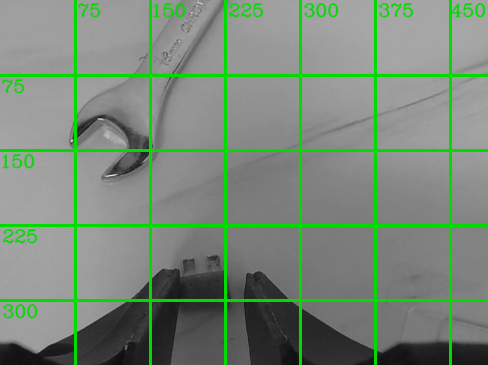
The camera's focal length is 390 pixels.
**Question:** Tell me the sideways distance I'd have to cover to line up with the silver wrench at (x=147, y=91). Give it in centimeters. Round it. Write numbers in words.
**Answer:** Left: two centimetres

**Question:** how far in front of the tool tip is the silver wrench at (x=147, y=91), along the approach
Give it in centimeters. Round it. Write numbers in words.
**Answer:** Six centimetres

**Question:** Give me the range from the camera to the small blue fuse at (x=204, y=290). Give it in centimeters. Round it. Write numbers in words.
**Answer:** Fifteen centimetres

